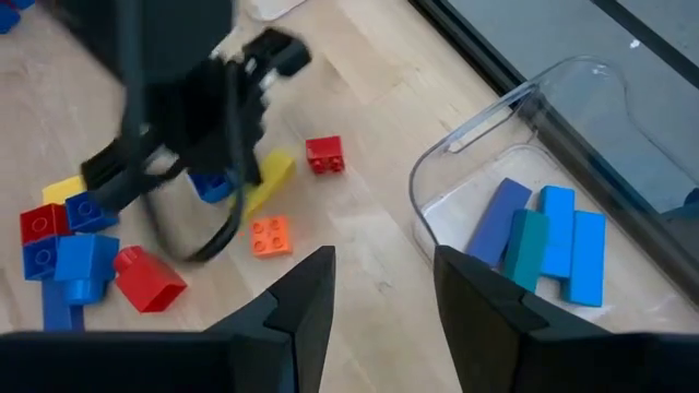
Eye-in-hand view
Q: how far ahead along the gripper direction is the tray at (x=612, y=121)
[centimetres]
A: 22.7
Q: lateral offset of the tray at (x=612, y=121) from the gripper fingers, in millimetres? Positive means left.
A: -225
